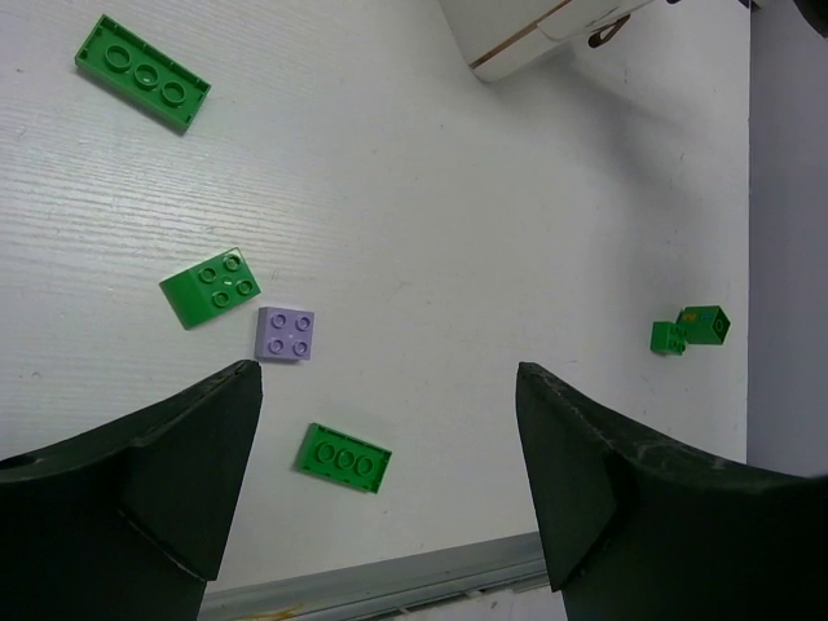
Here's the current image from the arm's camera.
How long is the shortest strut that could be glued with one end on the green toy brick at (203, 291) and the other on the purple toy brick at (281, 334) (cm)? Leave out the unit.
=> 1.1
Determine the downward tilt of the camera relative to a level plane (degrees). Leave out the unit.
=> 57
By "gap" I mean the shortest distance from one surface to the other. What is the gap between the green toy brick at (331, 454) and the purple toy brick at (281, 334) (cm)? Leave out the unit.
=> 4.5
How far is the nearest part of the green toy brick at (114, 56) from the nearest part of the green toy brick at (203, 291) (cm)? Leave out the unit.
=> 7.5
